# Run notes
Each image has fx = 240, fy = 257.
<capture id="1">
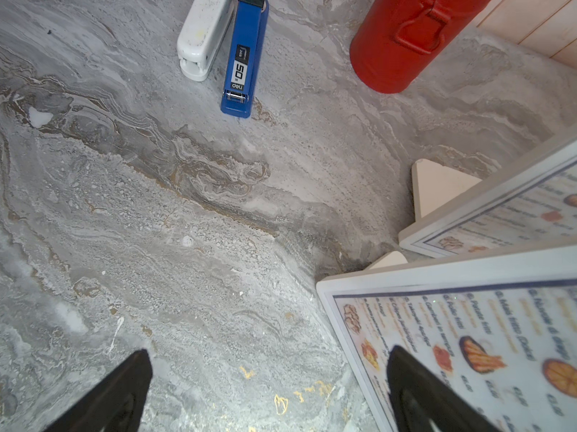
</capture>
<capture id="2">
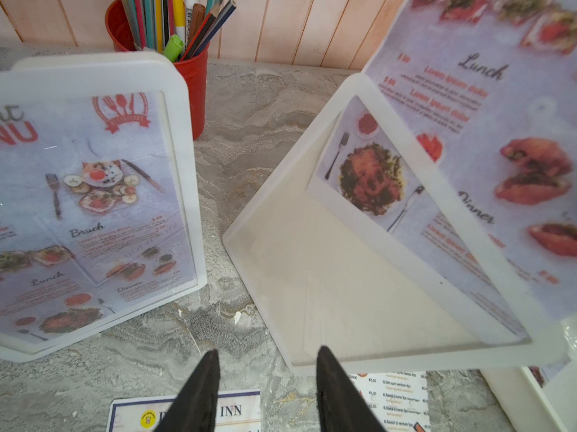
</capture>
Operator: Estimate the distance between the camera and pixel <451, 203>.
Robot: ~12.5 cm.
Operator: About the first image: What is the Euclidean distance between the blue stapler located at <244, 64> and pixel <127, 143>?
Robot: ~13.5 cm.
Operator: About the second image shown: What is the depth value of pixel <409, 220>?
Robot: ~14.0 cm.
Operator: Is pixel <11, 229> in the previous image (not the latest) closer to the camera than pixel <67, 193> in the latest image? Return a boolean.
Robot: False
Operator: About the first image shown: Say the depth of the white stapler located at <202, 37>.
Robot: ~22.7 cm.
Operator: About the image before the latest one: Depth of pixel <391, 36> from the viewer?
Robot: ~25.3 cm.
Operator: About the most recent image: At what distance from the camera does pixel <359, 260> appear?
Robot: ~16.9 cm.
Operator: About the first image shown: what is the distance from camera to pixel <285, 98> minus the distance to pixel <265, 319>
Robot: ~4.9 cm.
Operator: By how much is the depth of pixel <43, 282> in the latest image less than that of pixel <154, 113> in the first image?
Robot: 10.1 cm.
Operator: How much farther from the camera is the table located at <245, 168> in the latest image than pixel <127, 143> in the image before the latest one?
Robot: 11.0 cm.
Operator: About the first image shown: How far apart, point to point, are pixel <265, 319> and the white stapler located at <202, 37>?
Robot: ~26.0 cm.
